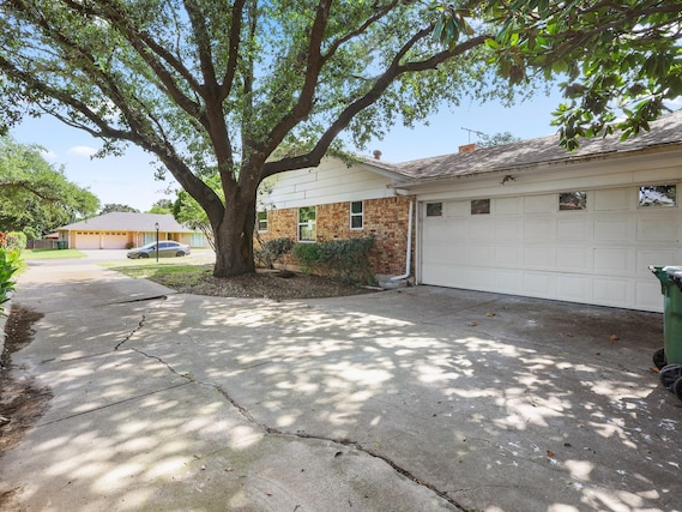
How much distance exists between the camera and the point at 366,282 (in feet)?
37.0

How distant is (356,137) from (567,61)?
7.44 metres

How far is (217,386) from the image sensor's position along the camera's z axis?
3757 millimetres

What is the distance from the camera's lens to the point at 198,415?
3135 millimetres

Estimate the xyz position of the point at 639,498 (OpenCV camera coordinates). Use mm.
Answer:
(1730, 1406, 2281)

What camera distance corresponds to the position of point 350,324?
6.57m

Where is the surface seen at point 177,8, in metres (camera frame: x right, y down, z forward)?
(-3.55, -5.37, 8.24)

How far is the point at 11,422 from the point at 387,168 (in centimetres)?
948

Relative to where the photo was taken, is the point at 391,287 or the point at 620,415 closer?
the point at 620,415

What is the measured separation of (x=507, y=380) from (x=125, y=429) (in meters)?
3.58

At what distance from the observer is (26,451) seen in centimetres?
262

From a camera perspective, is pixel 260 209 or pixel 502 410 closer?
pixel 502 410

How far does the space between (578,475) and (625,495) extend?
0.24 m

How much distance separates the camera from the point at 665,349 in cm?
408

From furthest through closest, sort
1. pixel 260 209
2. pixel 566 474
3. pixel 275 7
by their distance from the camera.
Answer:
1. pixel 260 209
2. pixel 275 7
3. pixel 566 474

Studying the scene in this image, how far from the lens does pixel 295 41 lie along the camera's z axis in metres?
9.57

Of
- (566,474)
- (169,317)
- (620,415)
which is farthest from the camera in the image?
(169,317)

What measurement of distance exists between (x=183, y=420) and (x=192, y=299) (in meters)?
6.02

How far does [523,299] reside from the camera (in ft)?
28.8

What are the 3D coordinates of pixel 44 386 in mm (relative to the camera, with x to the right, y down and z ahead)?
(-2976, 1312, 3762)

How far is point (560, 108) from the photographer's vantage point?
5.66 metres

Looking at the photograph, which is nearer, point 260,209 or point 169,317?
point 169,317

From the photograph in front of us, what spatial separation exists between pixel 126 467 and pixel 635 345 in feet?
20.1
